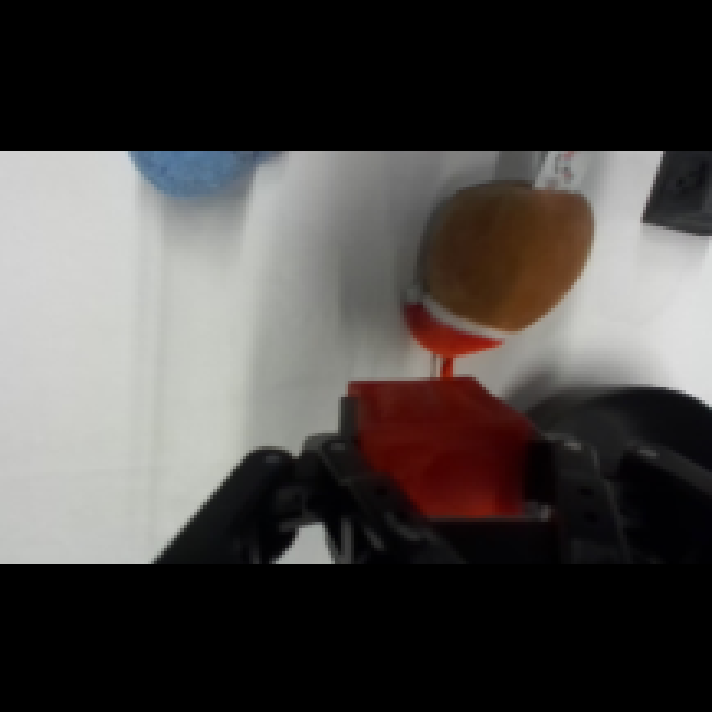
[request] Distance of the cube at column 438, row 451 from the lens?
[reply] 12.4 cm
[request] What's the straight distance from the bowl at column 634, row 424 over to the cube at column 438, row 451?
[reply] 28.8 cm
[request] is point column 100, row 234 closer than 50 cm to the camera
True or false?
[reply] True
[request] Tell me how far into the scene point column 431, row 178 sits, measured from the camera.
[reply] 30.0 cm
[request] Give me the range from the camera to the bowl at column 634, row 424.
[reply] 32.5 cm
